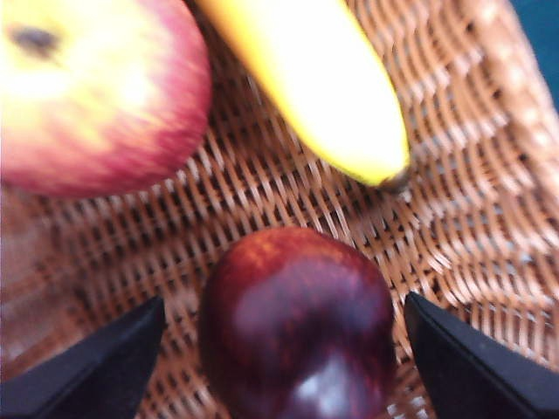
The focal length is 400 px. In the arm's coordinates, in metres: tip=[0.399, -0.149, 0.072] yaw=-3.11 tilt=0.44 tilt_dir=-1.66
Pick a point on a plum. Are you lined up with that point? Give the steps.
Plum: pixel (297, 323)
Where the gripper would land: (289, 305)
Offset right in the picture ≈ 0.001 m
Offset up in the picture ≈ -0.001 m
Picture right, in the arm's axes = (cos(yaw), sin(yaw)) = (cos(-3.11), sin(-3.11)) = (-1.000, -0.032)
Picture up, in the arm's axes = (-sin(yaw), cos(yaw)) = (0.032, -1.000)
Move = offset right × picture right + offset up × picture up = 0.001 × (-1.000, -0.032) + (-0.001) × (0.032, -1.000) = (-0.001, 0.001) m
New position = tip + move = (0.399, -0.149) + (-0.001, 0.001) = (0.398, -0.148) m
Length of the move = √((-0.001)² + 0.001²) = 0.001 m
Lined up (within 0.02 m)? 0.001 < 0.02, so yes
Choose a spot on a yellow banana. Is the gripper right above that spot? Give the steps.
Yellow banana: pixel (315, 87)
Where the gripper would land: (289, 305)
Offset right in the picture ≈ 0.008 m
Offset up in the picture ≈ 0.067 m
Picture right, in the arm's axes = (cos(yaw), sin(yaw)) = (cos(-3.11), sin(-3.11)) = (-1.000, -0.032)
Picture up, in the arm's axes = (-sin(yaw), cos(yaw)) = (0.032, -1.000)
Move = offset right × picture right + offset up × picture up = 0.008 × (-1.000, -0.032) + 0.067 × (0.032, -1.000) = (-0.006, -0.067) m
New position = tip + move = (0.399, -0.149) + (-0.006, -0.067) = (0.393, -0.216) m
Length of the move = √((-0.006)² + (-0.067)²) = 0.067 m
Lined up (within 0.02 m)? 0.067 ≥ 0.02, so no
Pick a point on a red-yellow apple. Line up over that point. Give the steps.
Red-yellow apple: pixel (96, 97)
Where the gripper would land: (289, 305)
Offset right in the picture ≈ -0.045 m
Offset up in the picture ≈ 0.053 m
Picture right, in the arm's axes = (cos(yaw), sin(yaw)) = (cos(-3.11), sin(-3.11)) = (-1.000, -0.032)
Picture up, in the arm's axes = (-sin(yaw), cos(yaw)) = (0.032, -1.000)
Move = offset right × picture right + offset up × picture up = -0.045 × (-1.000, -0.032) + 0.053 × (0.032, -1.000) = (0.047, -0.052) m
New position = tip + move = (0.399, -0.149) + (0.047, -0.052) = (0.446, -0.201) m
Length of the move = √(0.047² + (-0.052)²) = 0.070 m
Lined up to begin with (within 0.02 m)? 0.070 ≥ 0.02, so no
